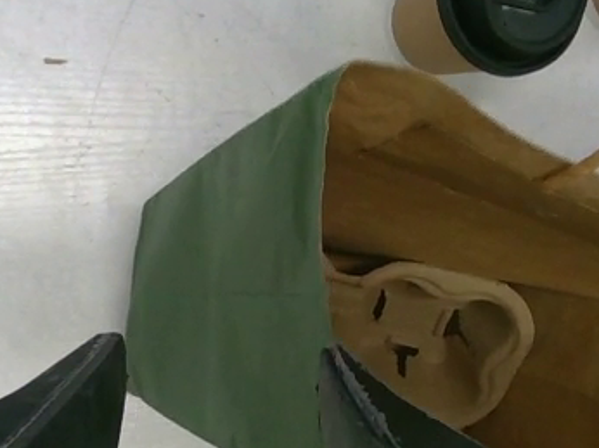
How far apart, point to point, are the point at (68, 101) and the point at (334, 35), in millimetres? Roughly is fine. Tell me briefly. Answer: Just about 171 mm.
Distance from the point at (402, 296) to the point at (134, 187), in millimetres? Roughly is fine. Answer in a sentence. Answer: I'd say 169 mm.
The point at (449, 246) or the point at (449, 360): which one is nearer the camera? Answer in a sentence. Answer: That would be the point at (449, 246).
